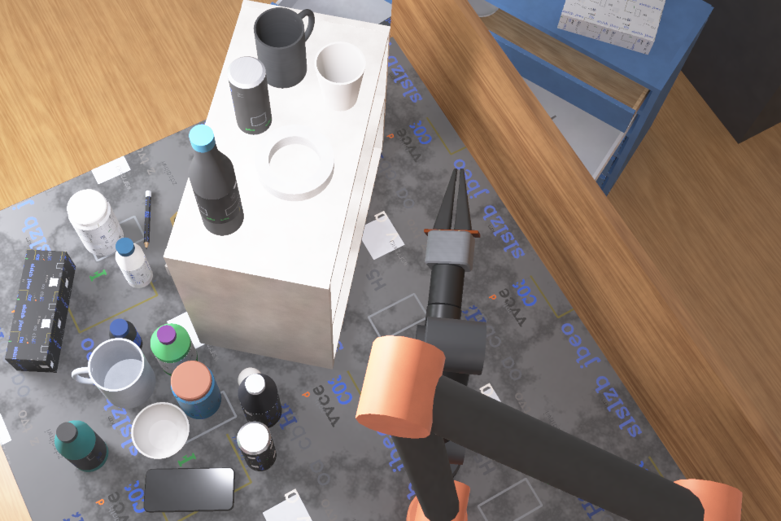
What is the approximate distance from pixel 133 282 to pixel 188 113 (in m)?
1.012

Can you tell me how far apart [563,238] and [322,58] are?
0.531 metres

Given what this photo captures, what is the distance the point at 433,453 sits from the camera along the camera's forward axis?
1.159m

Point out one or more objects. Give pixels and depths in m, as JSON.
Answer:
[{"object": "phone", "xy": [189, 489], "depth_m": 1.656}, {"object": "jar", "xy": [94, 221], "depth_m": 1.703}]

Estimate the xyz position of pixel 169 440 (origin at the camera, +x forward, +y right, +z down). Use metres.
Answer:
(1.691, -0.372, 0.303)

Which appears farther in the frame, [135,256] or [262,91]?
[135,256]

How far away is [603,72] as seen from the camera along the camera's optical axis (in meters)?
2.294

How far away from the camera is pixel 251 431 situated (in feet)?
5.155

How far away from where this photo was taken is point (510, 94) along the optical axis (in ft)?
5.393

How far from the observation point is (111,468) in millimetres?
1673

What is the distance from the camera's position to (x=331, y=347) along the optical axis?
5.388 feet

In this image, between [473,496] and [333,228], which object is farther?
[473,496]

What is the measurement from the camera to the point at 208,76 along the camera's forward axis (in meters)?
2.739

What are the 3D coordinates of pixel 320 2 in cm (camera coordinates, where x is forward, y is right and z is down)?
(246.4, -17.1, -63.1)

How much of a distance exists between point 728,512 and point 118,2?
7.561ft

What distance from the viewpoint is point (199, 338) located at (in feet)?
5.703

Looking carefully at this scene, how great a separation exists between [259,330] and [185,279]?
7.64 inches

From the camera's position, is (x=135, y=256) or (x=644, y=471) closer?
(x=644, y=471)
